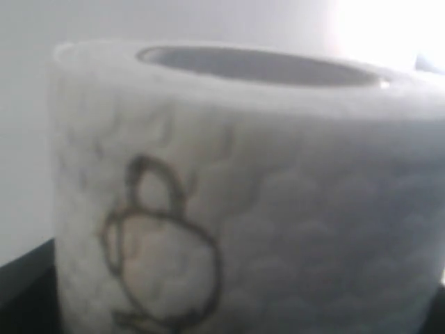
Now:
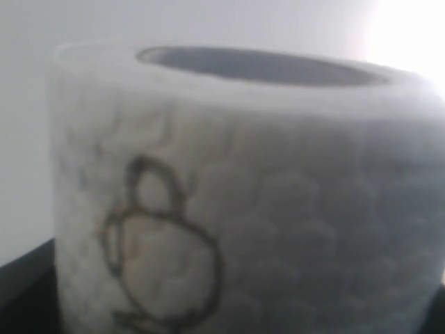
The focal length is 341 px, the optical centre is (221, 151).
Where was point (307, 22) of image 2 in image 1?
out of view
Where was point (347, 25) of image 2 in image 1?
out of view
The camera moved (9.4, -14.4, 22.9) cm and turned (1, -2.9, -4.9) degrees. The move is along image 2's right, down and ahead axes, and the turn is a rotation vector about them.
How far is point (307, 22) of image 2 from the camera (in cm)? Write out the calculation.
In image 1: out of view, so can't triangulate
Depth ≈ 59.2 cm
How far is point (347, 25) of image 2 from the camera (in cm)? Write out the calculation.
In image 1: out of view, so can't triangulate
Depth ≈ 65.9 cm
